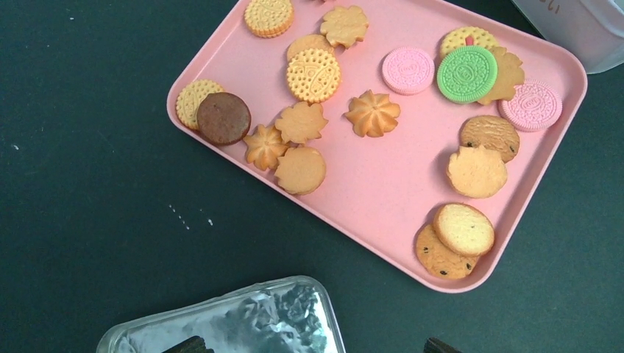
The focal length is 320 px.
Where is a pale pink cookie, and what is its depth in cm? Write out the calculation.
Pixel: (531, 110)
Opposite edges: (516, 92), (552, 124)
Apparent span = √((552 - 516)² + (124 - 92)²) = 48 px
Physical span ≈ 3.6 cm
Depth = focal length × physical span / apparent span = 320 × 3.6 / 48 = 24.0 cm
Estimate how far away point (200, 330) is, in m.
0.24
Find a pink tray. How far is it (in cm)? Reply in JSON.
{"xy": [382, 190], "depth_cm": 25.3}
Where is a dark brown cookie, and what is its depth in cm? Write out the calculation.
Pixel: (224, 115)
Opposite edges: (197, 118), (250, 118)
Apparent span = 250 - 197 = 53 px
Physical span ≈ 4.3 cm
Depth = focal length × physical span / apparent span = 320 × 4.3 / 53 = 26.0 cm
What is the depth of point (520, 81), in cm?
23.8
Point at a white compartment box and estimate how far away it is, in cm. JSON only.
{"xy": [577, 23], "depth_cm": 23.9}
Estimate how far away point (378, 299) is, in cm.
23.5
